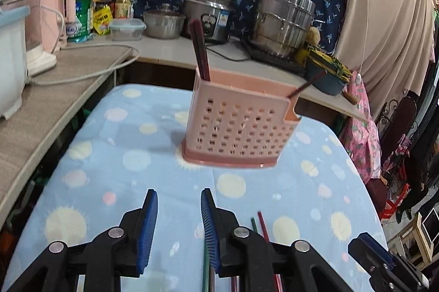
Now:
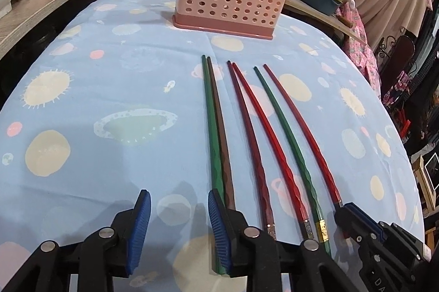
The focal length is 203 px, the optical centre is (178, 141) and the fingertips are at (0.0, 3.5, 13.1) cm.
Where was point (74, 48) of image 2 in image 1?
[87, 180]
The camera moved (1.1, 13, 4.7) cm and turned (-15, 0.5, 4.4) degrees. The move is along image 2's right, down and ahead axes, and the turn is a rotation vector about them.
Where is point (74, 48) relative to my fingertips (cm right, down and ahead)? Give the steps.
Match in image 1: (87, 180)
Lens distortion: too large to triangulate
Depth ≈ 24.3 cm
Right of the camera ≈ -15.1 cm
Down from the camera ≈ -13.5 cm
From the fingertips = (right, down, depth) - fingertips = (-15.1, -13.5, 24.3) - (0.0, 3.5, 13.1) = (-15.1, -17.0, 11.2) cm
Would the fingertips close on that exact spot? no
